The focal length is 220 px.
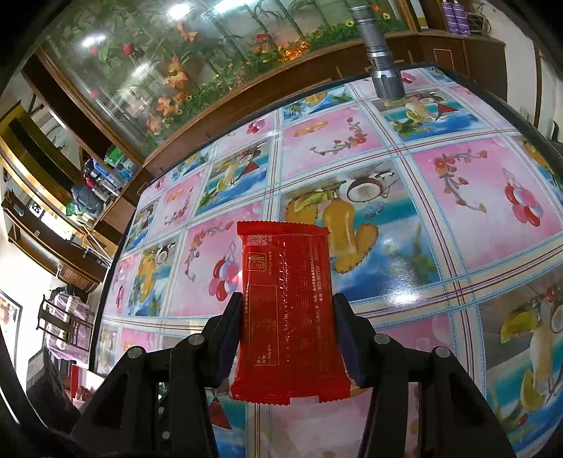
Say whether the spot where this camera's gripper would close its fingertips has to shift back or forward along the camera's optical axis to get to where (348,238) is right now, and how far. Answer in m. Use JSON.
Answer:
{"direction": "forward", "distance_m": 0.035}

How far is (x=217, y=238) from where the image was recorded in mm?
242

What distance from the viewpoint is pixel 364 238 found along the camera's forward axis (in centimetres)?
15.8

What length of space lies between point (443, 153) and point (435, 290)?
13.8 cm

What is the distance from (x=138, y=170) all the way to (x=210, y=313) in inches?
55.16

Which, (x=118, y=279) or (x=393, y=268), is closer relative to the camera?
(x=393, y=268)

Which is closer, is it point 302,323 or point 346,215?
point 302,323

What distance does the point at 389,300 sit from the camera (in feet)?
0.414

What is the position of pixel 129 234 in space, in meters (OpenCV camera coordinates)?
(-0.399, -0.021, 0.440)

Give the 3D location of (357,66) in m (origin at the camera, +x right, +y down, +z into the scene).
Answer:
(0.341, -0.859, 0.754)

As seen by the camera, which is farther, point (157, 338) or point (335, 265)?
point (157, 338)

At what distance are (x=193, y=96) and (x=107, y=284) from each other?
3.351 ft

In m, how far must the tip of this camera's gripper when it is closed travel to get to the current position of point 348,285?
0.045

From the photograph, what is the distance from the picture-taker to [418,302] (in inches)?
4.55

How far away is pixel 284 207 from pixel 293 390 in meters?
0.167

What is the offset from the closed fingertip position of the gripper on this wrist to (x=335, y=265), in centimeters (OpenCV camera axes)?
(3.5, -1.9, 2.8)

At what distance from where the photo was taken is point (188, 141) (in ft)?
3.407

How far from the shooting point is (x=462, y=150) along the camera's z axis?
5.80 inches

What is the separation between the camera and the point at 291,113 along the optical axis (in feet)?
1.081

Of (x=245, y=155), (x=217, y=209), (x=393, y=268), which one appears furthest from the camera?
(x=245, y=155)

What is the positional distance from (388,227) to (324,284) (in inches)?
3.00

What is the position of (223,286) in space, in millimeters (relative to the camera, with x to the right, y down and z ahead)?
(-62, 42, 198)

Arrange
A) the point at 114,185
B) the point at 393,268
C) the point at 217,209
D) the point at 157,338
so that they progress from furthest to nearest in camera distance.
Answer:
1. the point at 114,185
2. the point at 217,209
3. the point at 157,338
4. the point at 393,268

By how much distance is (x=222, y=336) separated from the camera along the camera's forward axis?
8.0cm

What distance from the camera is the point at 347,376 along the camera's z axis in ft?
0.298

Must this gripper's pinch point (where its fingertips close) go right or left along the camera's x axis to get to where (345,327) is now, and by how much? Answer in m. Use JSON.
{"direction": "right", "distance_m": 0.025}

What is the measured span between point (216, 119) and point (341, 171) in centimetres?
103.5
